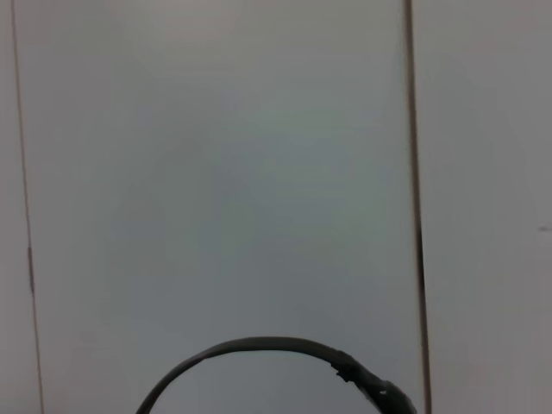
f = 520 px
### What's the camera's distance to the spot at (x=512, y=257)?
0.333m

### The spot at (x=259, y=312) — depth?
0.421m

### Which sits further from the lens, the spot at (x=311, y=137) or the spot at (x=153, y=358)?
the spot at (x=153, y=358)

